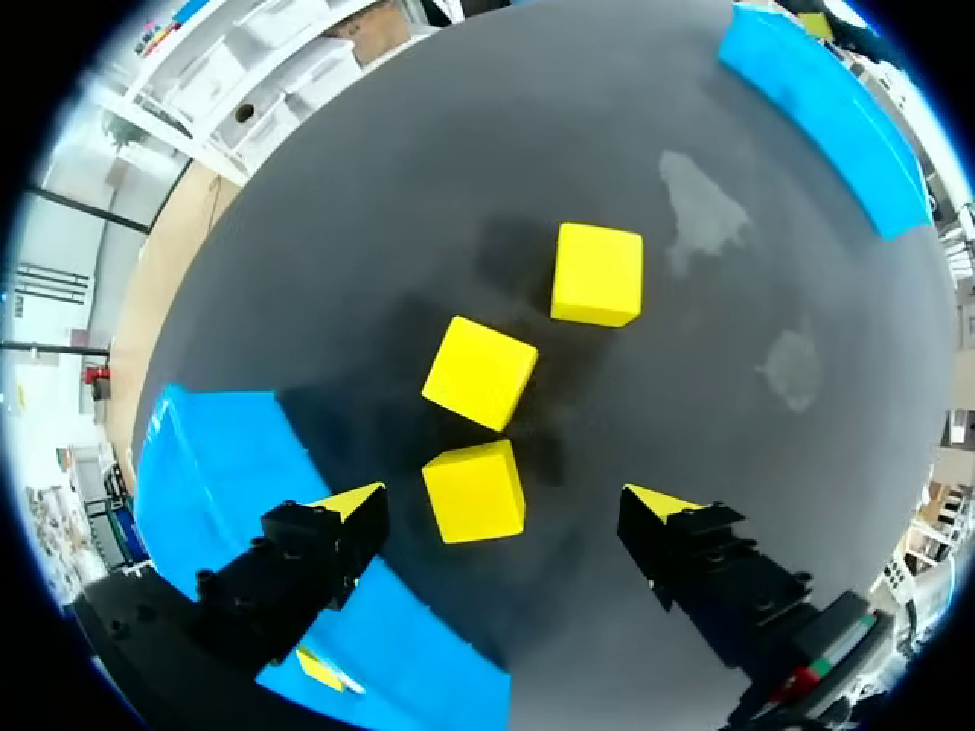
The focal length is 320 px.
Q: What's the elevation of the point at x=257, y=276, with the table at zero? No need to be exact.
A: 0 inches
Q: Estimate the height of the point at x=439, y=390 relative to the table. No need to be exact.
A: 1 inch
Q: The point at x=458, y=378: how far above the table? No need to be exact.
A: 1 inch
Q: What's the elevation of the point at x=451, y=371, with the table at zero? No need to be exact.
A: 1 inch
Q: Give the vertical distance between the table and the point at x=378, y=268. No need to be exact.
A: 0 inches
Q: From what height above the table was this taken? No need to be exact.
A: 5 inches
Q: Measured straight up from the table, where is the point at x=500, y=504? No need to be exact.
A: 1 inch
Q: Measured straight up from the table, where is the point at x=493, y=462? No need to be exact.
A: 1 inch
